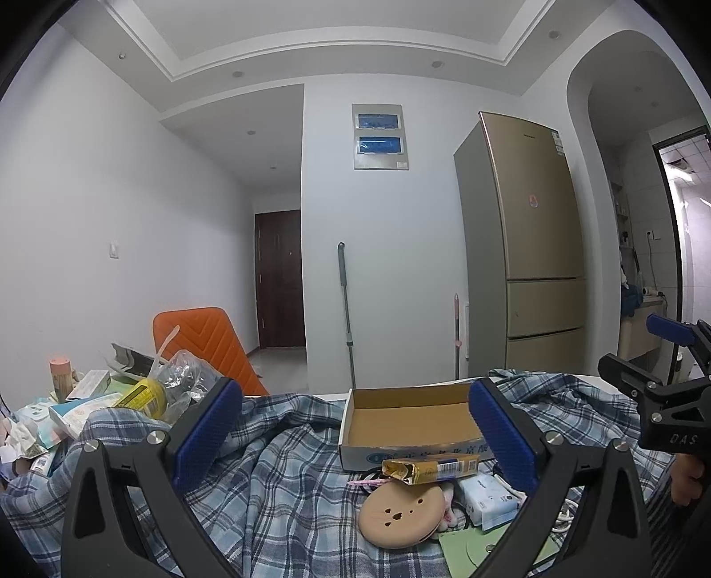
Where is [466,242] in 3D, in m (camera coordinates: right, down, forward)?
(0.645, -0.335, 1.468)

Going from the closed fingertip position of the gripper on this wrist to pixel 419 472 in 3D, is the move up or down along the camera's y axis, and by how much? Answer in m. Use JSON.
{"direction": "down", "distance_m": 0.112}

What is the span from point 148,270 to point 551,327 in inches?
101.89

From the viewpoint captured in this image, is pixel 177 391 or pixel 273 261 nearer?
pixel 177 391

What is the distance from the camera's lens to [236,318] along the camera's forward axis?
3.392m

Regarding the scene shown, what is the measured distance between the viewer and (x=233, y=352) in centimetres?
94.9

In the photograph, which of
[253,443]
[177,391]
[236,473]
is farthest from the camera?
[253,443]

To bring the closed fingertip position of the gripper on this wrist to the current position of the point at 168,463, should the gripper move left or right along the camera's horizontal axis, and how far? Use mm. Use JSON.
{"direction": "left", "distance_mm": 58}

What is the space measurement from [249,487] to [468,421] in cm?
33.4

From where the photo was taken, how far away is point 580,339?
103.9cm

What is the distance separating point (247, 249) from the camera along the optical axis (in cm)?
386.3

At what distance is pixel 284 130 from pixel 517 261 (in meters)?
2.275

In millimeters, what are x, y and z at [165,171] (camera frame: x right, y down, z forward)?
(-1616, -1091, 1709)

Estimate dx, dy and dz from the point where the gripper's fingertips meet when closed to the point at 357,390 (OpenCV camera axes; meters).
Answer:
(0.005, 0.124, 0.333)

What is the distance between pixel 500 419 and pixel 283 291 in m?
4.220

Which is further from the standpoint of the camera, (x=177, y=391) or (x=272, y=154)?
(x=272, y=154)

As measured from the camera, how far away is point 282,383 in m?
2.697

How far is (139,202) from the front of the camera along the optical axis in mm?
1451

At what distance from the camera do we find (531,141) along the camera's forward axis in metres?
0.976

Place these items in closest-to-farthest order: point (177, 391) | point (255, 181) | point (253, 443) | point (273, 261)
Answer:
1. point (177, 391)
2. point (253, 443)
3. point (255, 181)
4. point (273, 261)

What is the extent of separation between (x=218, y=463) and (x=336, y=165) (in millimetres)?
1587

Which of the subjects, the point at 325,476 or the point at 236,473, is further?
the point at 325,476

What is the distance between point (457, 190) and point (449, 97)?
78.0cm

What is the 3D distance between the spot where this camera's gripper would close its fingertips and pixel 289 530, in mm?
188

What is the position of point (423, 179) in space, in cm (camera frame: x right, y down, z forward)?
(41.0, -72.1, 149.5)

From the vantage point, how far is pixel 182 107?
56.44 inches

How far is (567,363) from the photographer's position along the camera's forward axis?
104.3cm
